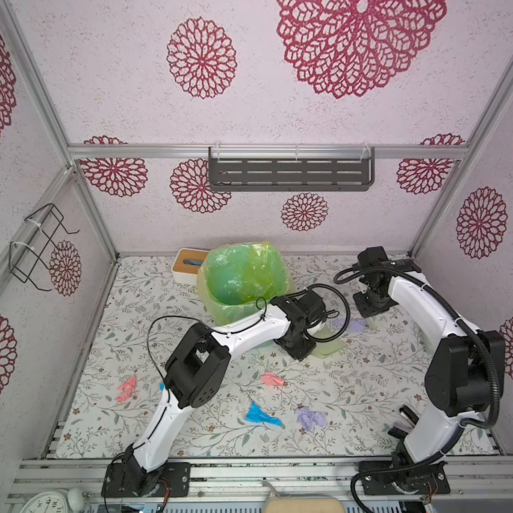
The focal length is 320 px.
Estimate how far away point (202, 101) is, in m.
0.85
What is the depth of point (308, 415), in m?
0.85
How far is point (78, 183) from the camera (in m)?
0.99
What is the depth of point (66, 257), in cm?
97.1
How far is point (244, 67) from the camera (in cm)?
78.9
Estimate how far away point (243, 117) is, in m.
0.88
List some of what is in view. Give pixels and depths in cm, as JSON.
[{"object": "purple paper scrap", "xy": [308, 417], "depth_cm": 83.7}, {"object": "white wooden-top tissue box", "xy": [186, 263], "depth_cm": 113.3}, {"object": "blue paper scrap", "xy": [255, 413], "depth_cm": 85.9}, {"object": "pink paper scrap", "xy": [269, 378], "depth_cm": 90.6}]
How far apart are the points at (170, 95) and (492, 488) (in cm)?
125.9
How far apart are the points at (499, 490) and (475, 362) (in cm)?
47.0
